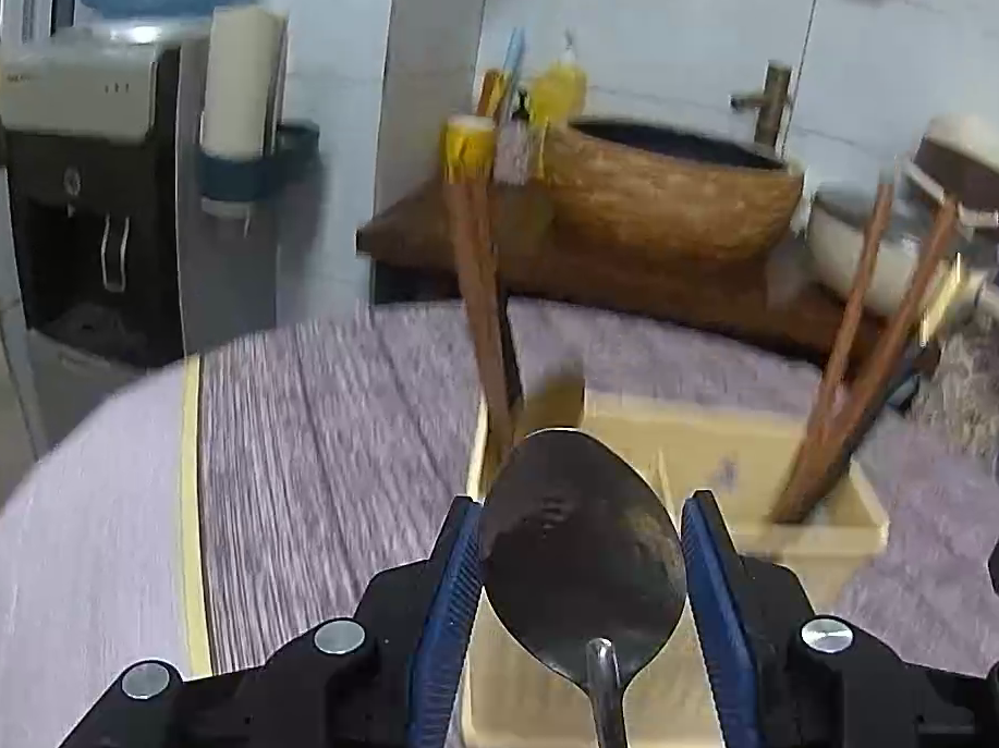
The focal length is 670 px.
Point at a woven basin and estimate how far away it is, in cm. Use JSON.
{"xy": [662, 191], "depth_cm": 79.3}
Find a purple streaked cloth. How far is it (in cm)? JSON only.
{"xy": [336, 432], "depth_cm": 44.3}
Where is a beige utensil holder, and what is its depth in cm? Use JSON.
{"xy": [516, 707], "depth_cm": 24.5}
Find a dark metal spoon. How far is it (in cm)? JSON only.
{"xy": [583, 560], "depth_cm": 11.0}
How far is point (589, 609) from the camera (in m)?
0.108
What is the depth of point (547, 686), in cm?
23.6
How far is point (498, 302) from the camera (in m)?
0.232
